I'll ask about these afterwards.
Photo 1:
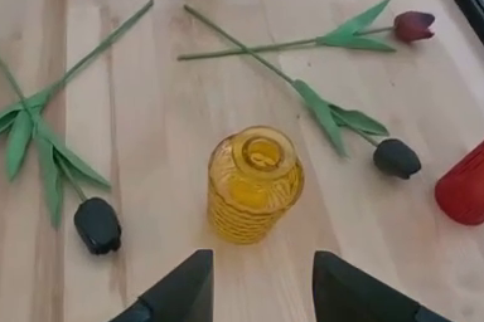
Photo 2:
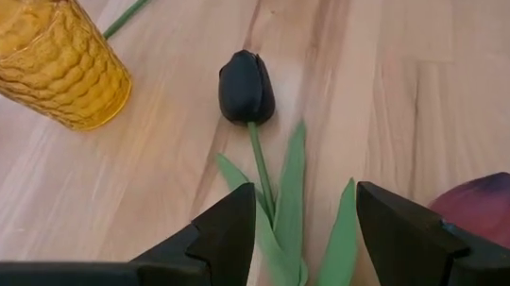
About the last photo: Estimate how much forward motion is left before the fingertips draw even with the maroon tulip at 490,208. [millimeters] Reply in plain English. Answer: The maroon tulip at 490,208: 11 millimeters.
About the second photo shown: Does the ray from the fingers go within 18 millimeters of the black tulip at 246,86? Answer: no
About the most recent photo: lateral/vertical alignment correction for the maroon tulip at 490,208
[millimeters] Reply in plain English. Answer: Jog 78 millimeters to the right and 10 millimeters down.
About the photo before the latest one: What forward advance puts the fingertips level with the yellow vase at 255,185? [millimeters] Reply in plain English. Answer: About 170 millimeters.
